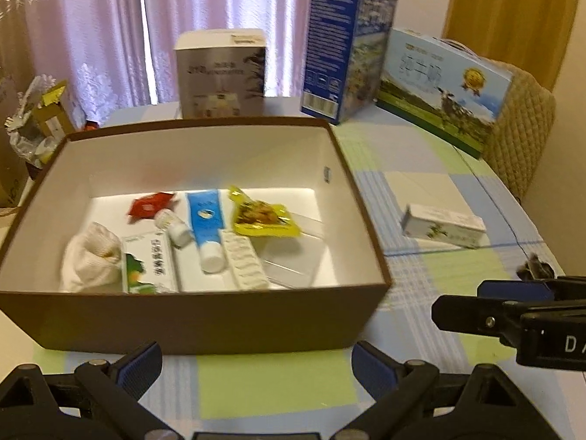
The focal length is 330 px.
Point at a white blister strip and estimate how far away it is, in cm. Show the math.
Location: (244, 264)
Edge pixels: (228, 267), (257, 255)
Size in pixels = sqrt((257 - 228)**2 + (267 - 255)**2) = 31 px
Physical size ~ 3.2 cm
Depth = focal length * physical size / size in pixels = 330 * 3.2 / 31 = 34.1 cm
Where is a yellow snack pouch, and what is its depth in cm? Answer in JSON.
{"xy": [262, 216], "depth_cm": 35.7}
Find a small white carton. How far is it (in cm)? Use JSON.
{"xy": [445, 227], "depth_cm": 38.6}
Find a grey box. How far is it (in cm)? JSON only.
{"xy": [220, 77], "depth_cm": 41.8}
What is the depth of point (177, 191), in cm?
44.4
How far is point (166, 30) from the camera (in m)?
1.116
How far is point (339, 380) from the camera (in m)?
0.293
